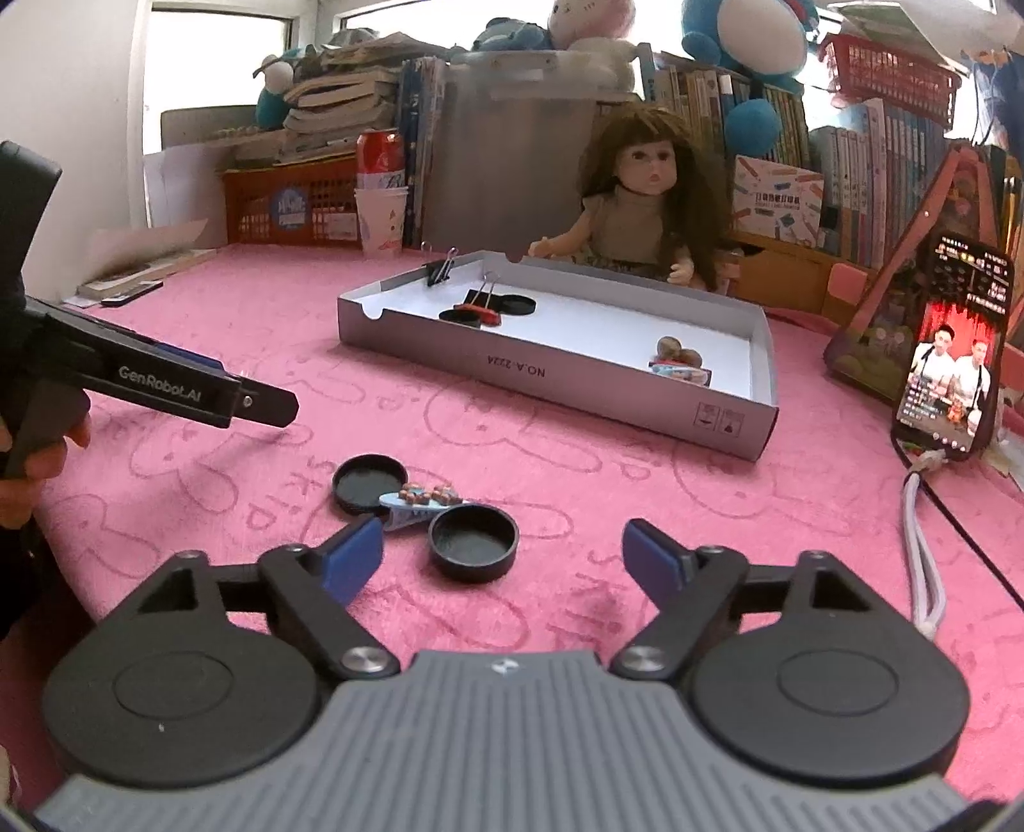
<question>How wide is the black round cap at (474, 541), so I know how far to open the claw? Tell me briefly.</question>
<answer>3.2 centimeters or so.</answer>
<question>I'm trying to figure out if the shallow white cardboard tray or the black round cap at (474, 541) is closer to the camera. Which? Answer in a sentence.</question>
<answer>That's the black round cap.</answer>
